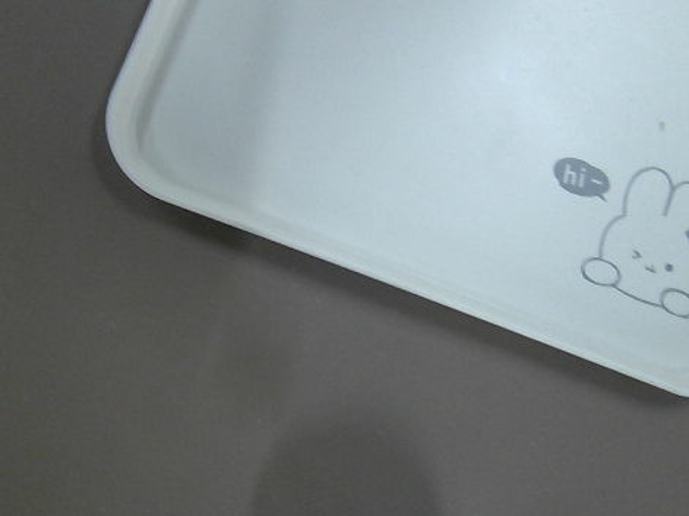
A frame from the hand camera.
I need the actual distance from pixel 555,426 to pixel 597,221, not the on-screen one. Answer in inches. 3.8 inches
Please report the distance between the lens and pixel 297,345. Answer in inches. 11.3 inches
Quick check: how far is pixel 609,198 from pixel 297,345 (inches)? 6.3 inches
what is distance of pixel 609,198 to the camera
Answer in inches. 12.5 inches
